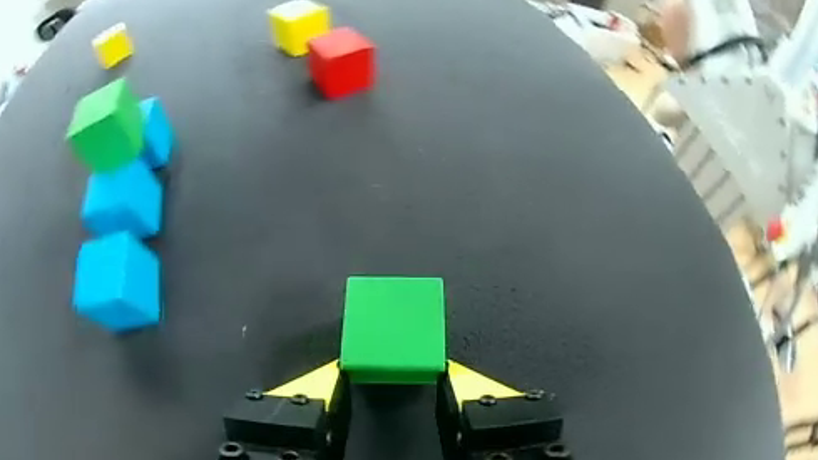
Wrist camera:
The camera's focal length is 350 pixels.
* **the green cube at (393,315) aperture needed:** 3.0 centimetres
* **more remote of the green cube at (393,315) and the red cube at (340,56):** the red cube
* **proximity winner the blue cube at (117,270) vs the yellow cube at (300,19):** the blue cube
